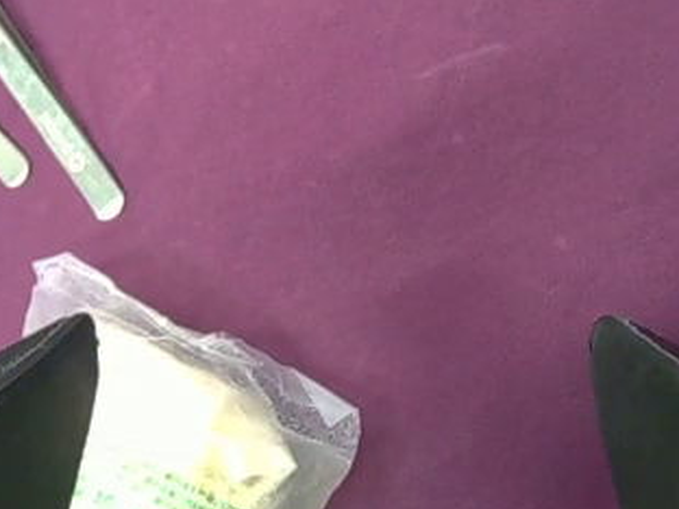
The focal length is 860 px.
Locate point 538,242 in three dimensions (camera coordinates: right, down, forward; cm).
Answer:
(4.1, -0.3, 17.7)

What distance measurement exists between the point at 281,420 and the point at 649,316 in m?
0.079

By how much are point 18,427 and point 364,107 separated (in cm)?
10.7

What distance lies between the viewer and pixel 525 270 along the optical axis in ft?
0.583

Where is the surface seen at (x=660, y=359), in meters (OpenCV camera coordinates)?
(0.045, 0.015, 0.119)

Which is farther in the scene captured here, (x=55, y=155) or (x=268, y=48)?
(x=55, y=155)

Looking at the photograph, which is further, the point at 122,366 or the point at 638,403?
the point at 122,366

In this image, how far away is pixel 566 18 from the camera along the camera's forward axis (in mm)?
175

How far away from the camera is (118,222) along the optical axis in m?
0.217

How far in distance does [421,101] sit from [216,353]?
7.2 centimetres

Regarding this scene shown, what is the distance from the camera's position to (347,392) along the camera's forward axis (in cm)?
19.3

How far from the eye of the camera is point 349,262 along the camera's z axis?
19.3 cm

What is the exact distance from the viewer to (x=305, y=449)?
0.593 ft

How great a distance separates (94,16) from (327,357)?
10.8 cm

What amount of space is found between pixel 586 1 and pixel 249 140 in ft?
0.269

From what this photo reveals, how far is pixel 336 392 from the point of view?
194 mm

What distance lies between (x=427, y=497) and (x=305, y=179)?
0.075 meters

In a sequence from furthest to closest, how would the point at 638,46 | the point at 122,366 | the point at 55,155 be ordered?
the point at 55,155 > the point at 122,366 > the point at 638,46

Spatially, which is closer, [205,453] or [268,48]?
[205,453]

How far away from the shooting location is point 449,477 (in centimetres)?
18.3

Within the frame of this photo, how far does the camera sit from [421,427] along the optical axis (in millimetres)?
186

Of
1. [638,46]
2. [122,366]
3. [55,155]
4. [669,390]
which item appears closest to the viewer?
[669,390]

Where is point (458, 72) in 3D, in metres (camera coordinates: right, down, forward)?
(0.026, -0.039, 0.184)
